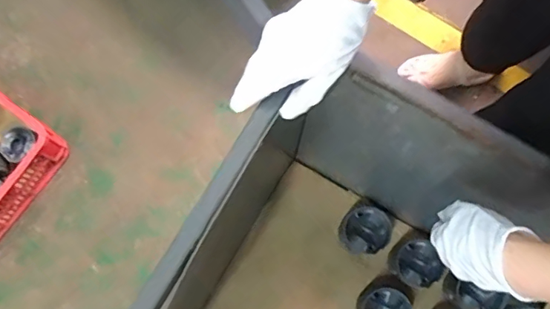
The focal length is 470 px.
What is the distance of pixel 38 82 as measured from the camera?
1192 millimetres

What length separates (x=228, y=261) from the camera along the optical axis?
0.928m

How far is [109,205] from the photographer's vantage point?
3.644ft

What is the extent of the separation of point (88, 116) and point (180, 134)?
0.782 ft

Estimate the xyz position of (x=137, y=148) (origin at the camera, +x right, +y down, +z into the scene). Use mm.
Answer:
(-345, -14, 1162)

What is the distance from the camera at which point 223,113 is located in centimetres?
118.7

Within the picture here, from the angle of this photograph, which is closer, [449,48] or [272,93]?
[272,93]

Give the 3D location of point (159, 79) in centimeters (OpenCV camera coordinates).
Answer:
(-29.9, -19.4, 121.0)

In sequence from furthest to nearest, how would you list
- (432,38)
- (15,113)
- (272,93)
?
1. (432,38)
2. (15,113)
3. (272,93)

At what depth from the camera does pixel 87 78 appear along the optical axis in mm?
1193

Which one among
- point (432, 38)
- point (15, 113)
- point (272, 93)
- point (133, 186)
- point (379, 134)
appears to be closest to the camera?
point (272, 93)

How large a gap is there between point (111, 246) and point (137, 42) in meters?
0.526

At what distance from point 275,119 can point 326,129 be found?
0.232 metres

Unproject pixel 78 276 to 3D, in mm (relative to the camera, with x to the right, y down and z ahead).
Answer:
(-448, 278, 1042)

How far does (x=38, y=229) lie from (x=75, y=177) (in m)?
0.147

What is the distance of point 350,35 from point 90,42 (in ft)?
3.138

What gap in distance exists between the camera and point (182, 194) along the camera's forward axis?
1117mm

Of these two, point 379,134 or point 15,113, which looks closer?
point 379,134

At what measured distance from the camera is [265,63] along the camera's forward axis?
515 mm

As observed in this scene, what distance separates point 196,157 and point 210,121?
102mm

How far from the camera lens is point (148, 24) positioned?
47.79 inches

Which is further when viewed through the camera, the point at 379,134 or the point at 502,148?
the point at 379,134

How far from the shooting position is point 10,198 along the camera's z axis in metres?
1.062
